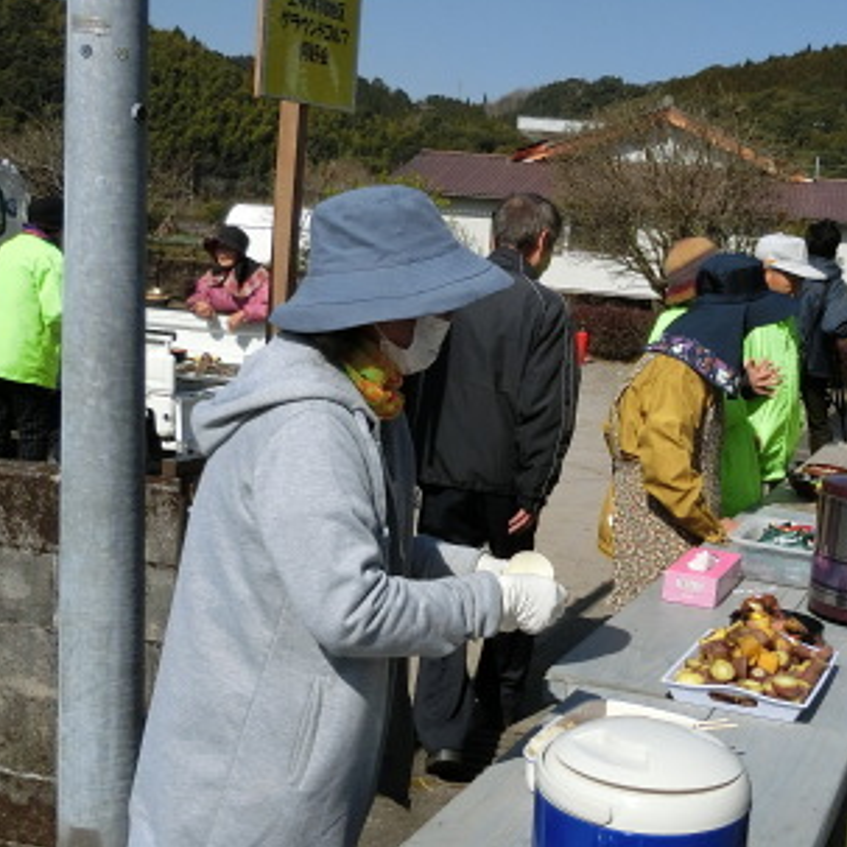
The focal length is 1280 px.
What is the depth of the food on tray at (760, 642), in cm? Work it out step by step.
Edges: (675, 669), (829, 669)
Real span ~ 33.5 cm
Span in pixels = 829 - 675 = 154 px
Depth = focal length * real span / span in pixels = 1280 * 33.5 / 154 = 278.4 cm
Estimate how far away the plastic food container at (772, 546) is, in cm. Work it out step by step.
Edges: (729, 542), (814, 542)
Real span ~ 25.5 cm
Span in pixels = 814 - 729 = 85 px
Depth = focal length * real span / span in pixels = 1280 * 25.5 / 85 = 384.0 cm
